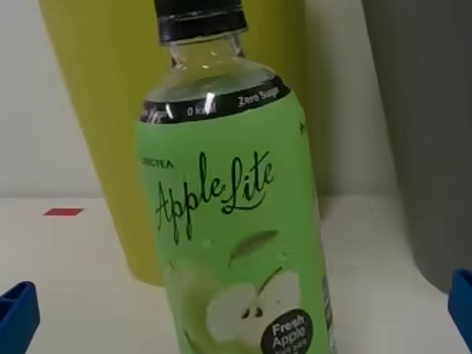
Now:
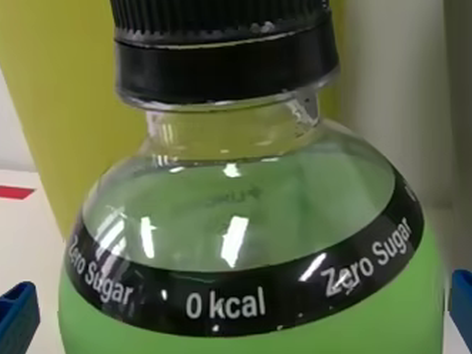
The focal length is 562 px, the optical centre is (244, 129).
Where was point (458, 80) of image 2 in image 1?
[380, 79]
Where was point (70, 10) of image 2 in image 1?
[122, 46]
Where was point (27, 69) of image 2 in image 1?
[92, 89]
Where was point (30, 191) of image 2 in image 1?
[80, 210]
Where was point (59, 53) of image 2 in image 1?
[114, 75]
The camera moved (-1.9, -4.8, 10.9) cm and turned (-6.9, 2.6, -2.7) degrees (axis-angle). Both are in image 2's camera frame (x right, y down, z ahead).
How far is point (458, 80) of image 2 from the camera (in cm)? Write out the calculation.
Match in image 1: (380, 79)
Lens distortion: small
With the camera's turn undone = (380, 79) rotated by (6.9, -2.6, 2.7) degrees = (359, 17)
Shift in x = 359 - 458 = -99 px
Pixels from centre = 359 - 244 = 115 px
Depth = (focal length · move right - pixels from centre · move ahead) / shift = (562 · (-1.9) - 115 · 10.9) / (-99) = (-1067.8 - 1253.5) / (-99) = -2321.3 / (-99) = 23.4 cm
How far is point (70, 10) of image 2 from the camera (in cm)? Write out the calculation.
Match in image 1: (122, 46)
Lens distortion: small
With the camera's turn undone = (122, 46) rotated by (6.9, -2.6, 2.7) degrees = (97, -33)
Shift in y = -33 - 10 = -43 px
Pixels from centre = -33 - 129 = -162 px
Depth = (focal length · move down - pixels from centre · move ahead) / shift = (562 · (-4.8) - (-162) · 10.9) / (-43) = (-2697.6 - (-1765.8)) / (-43) = -931.8 / (-43) = 21.7 cm
